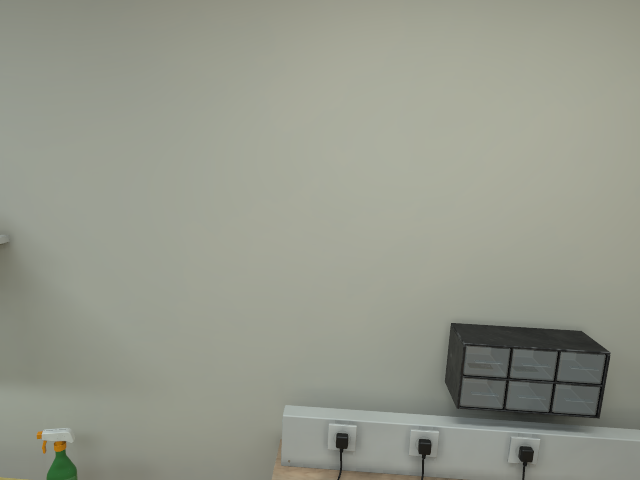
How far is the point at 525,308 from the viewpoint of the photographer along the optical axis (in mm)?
1420

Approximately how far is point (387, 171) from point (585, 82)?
0.598 m

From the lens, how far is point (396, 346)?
4.802ft

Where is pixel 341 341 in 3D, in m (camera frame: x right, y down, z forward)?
(0.068, 0.323, 1.470)

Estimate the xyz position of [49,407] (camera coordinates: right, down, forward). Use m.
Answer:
(-0.916, 0.567, 1.566)

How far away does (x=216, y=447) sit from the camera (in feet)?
5.123

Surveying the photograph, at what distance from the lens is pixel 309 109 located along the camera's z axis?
1.345 meters

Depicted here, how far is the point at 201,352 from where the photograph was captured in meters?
1.501

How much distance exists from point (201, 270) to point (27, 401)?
0.774m

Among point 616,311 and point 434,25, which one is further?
point 616,311

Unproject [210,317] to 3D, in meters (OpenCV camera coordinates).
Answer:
(-0.350, 0.248, 1.477)

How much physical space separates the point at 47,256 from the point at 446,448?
4.474 ft

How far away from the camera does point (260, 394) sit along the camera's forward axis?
1.518 m

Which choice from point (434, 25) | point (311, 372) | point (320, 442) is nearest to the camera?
point (434, 25)

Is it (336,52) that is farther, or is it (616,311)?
(616,311)

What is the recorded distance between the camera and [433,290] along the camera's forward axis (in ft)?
4.674

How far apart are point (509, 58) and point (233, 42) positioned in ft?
2.557

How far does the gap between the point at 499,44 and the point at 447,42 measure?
0.143m

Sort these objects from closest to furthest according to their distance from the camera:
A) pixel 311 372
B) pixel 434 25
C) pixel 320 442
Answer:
1. pixel 434 25
2. pixel 320 442
3. pixel 311 372

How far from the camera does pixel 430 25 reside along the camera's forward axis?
1287mm

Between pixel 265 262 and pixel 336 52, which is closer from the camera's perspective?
pixel 336 52

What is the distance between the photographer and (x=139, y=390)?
1.537 m

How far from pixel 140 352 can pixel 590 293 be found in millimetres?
1426
